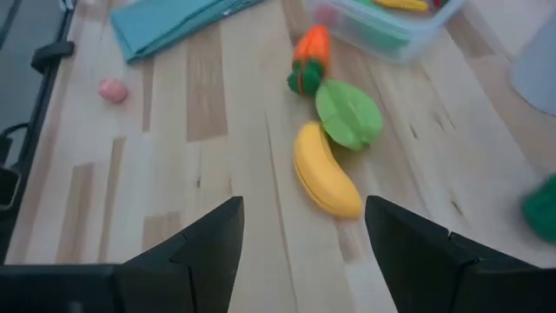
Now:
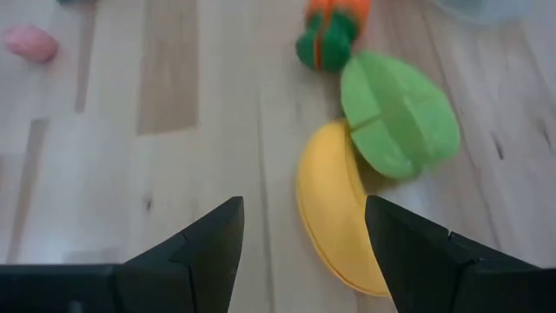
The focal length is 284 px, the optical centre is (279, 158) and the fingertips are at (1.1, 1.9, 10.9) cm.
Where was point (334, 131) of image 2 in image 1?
[313, 127]
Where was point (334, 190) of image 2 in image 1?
[316, 160]
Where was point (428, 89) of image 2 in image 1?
[362, 97]
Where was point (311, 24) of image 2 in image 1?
[295, 67]
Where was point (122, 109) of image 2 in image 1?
[175, 127]
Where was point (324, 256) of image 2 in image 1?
[315, 197]
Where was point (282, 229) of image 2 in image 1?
[287, 191]
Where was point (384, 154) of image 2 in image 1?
[342, 133]
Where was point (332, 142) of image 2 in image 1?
[312, 133]
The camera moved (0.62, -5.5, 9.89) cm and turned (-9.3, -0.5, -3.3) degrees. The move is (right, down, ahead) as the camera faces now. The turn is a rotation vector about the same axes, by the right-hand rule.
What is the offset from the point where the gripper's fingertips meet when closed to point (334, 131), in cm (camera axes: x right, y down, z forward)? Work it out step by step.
Same point in image 1: (313, 127)
Lens distortion: small
Without the rotation = (313, 127) rotated by (9.3, 0.5, 3.3) degrees = (320, 81)
Parallax in y = 81 − 131 = -50 px
Pixels from centre = 81 − 158 = -77 px
Depth = (focal length × move down − pixels from centre × move ahead) / parallax = (284 × (-5.5) − (-77) × 9.89) / (-50) = (-1562 − (-761.53)) / (-50) = -800.47 / (-50) = 16.0 cm
Right of the camera = (x − centre x) × depth / focal length = (334 − 279) × 16.0 / 284 = 3.1 cm
Down from the camera = (y − centre y) × depth / focal length = (131 − 158) × 16.0 / 284 = -1.5 cm
From the fingertips = (right, down, depth) − fingertips = (3.1, -1.5, 16.0) − (1.1, 1.9, 10.9) = (2.0, -3.4, 5.1) cm
Between the fingers? no
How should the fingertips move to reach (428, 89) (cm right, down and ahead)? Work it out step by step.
Same point in image 1: (362, 97)
Lens distortion: small
Without the rotation = (362, 97) rotated by (9.3, 0.5, 3.3) degrees = (374, 52)
Parallax in x = 374 − 428 = -54 px
Pixels from centre = 374 − 279 = 95 px
Depth = (focal length × move right − pixels from centre × move ahead) / parallax = (284 × 0.62 − 95 × 9.89) / (-54) = (176.08 − 939.55) / (-54) = -763.47 / (-54) = 14.1 cm
Right of the camera = (x − centre x) × depth / focal length = (428 − 279) × 14.1 / 284 = 7.4 cm
Down from the camera = (y − centre y) × depth / focal length = (89 − 158) × 14.1 / 284 = -3.4 cm
From the fingertips = (right, down, depth) − fingertips = (7.4, -3.4, 14.1) − (1.1, 1.9, 10.9) = (6.3, -5.3, 3.2) cm
Between the fingers? no
